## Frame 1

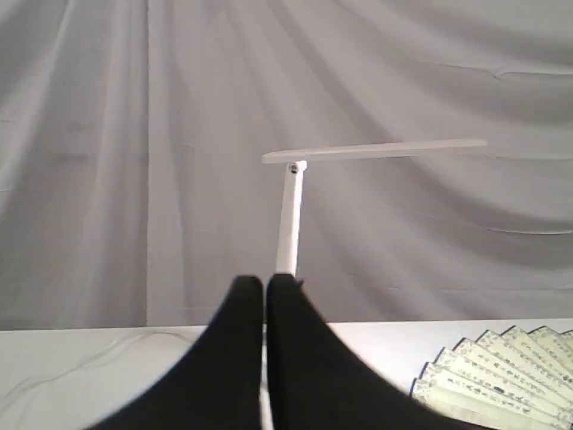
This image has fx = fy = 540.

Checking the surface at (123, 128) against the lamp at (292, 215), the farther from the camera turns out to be the surface at (123, 128).
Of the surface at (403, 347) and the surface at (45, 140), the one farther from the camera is the surface at (45, 140).
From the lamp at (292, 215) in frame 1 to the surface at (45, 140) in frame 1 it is 4 ft.
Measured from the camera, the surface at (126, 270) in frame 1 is 6 ft away.
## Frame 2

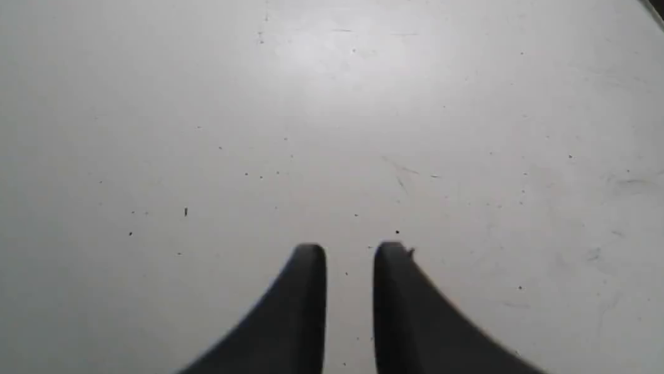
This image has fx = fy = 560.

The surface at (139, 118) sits 1 ft from the camera.
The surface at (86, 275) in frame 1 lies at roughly 6 ft from the camera.
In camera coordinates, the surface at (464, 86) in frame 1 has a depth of 6 ft.
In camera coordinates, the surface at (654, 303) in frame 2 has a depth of 1 ft.
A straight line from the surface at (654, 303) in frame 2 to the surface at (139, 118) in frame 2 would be 1 ft long.
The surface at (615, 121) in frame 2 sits 1 ft from the camera.
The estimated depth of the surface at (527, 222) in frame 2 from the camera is 1 ft.
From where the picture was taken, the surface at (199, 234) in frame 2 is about 1 ft away.
